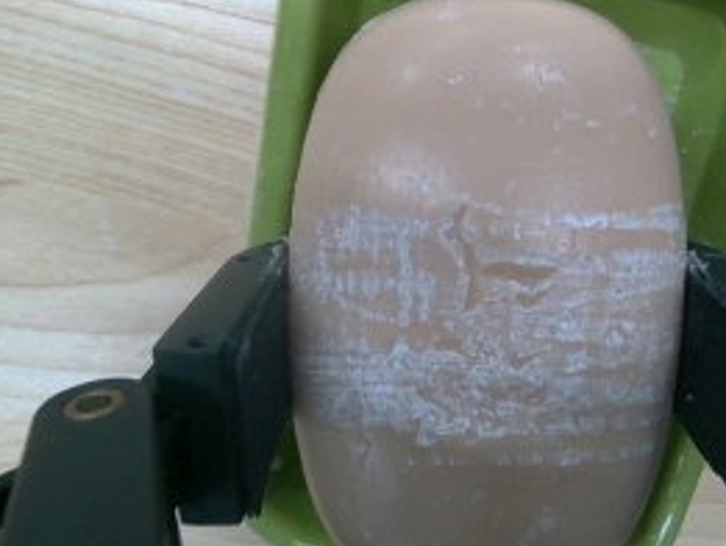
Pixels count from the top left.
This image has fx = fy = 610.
Tell me the distance from the viewpoint to the surface at x=6, y=449. Tell me briefly. Answer: 16.9cm or so.
Estimate the camera's range to the surface at x=382, y=307. Tell me briefly. Answer: 7.6cm, roughly.
how far apart the surface at x=660, y=438 and the surface at x=532, y=447
Tell me briefly. Answer: That's roughly 2.1cm.
How far is the surface at x=716, y=383 from me, looking through this camera? Tell me briefly. Answer: Around 7.4cm.
Depth to the surface at x=532, y=447, please. Tell me briefly. Answer: 7.4cm.
what is distance between the surface at x=716, y=383 and the surface at x=529, y=76
Tell me briefly. Answer: roughly 4.6cm
I'd like the distance from the camera to the surface at x=660, y=438. Tell me briefly. Answer: 8.0cm, roughly.
What's the camera depth reading for the surface at x=452, y=360? Tell me briefly. Answer: 7.4cm or so.
